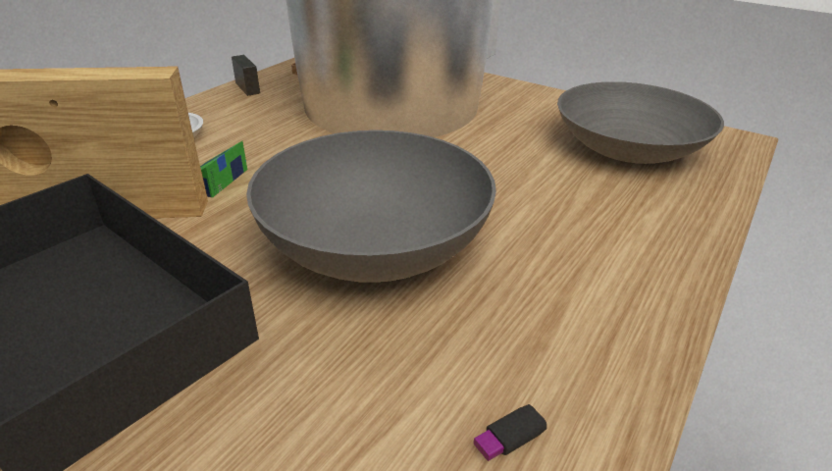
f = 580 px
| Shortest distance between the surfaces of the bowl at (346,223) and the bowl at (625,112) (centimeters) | 15.0 centimeters |
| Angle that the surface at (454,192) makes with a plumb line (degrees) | 38 deg |
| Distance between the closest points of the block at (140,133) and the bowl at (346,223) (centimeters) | 6.4 centimeters |
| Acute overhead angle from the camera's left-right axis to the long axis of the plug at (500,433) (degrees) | 33 deg |
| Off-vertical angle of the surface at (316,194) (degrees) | 48 deg |
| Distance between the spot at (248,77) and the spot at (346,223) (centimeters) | 33.4 centimeters |
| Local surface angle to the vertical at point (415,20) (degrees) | 1 deg |
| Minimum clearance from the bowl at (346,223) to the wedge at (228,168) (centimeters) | 7.8 centimeters |
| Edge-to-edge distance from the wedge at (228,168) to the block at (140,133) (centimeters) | 0.6 centimeters |
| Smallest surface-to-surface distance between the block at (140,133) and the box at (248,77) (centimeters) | 25.6 centimeters |
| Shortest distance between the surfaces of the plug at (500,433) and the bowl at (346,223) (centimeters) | 11.1 centimeters |
